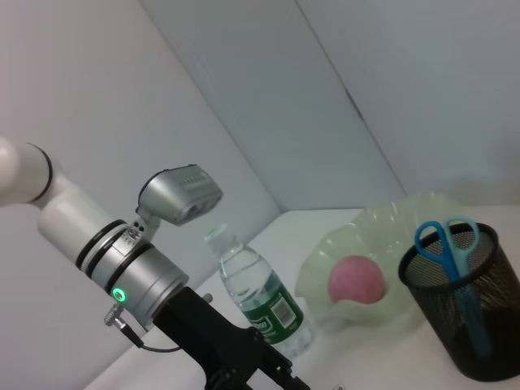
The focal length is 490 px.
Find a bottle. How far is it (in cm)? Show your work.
Location: (265, 302)
Opposite edges: (213, 230), (301, 352)
Apparent size = √((301 - 213)² + (352 - 230)²) = 150 px
True size ≈ 17.9 cm
Distance = focal length · true size / apparent size = 490 · 17.9 / 150 = 58.5 cm
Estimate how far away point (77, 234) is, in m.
0.465
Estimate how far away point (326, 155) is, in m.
0.825
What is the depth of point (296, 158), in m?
0.901
